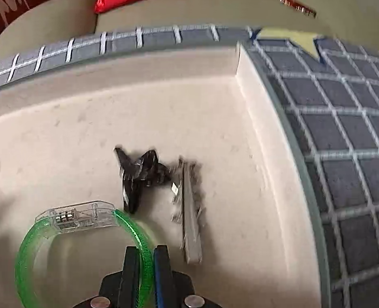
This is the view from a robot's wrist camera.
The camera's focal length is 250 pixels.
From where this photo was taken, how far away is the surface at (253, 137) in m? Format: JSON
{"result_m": 0.17}
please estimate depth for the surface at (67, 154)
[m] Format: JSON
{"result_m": 0.16}
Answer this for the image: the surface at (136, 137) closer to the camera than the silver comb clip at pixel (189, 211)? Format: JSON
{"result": false}
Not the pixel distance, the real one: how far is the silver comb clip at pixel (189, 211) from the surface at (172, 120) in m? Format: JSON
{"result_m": 0.07}
